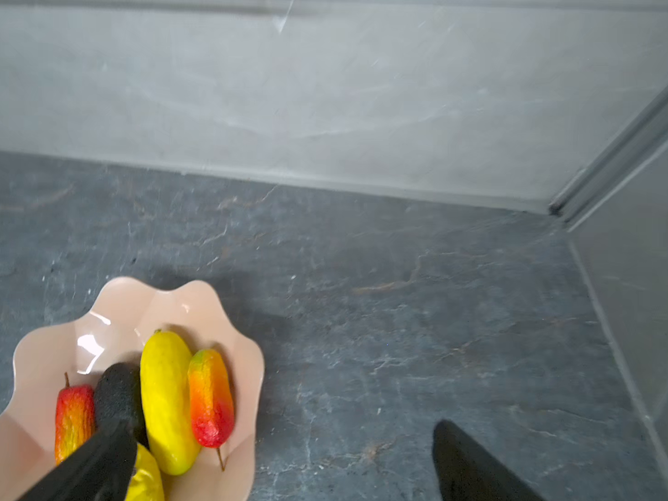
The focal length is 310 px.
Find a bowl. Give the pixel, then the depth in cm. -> (x=19, y=440), 24 centimeters
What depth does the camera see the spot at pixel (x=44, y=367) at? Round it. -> 26 centimeters
